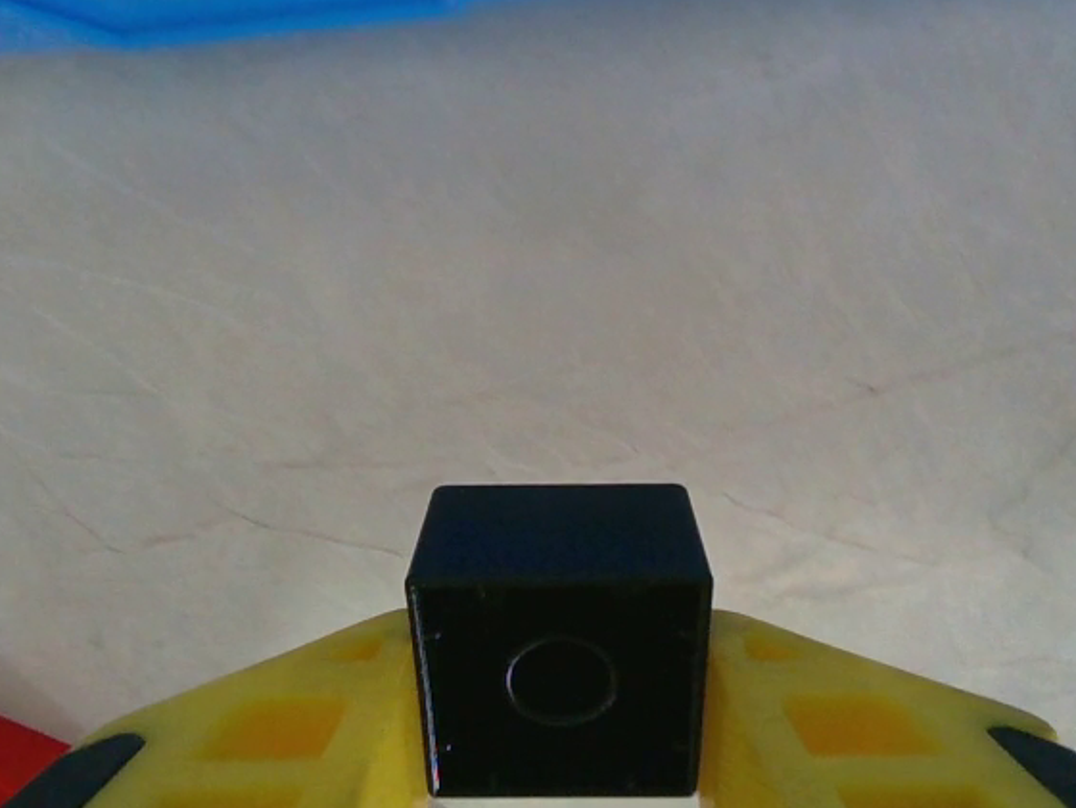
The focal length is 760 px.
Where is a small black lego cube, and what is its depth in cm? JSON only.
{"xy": [559, 597], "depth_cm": 7.7}
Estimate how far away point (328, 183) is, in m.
0.178
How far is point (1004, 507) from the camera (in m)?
0.193
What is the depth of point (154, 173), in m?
0.178
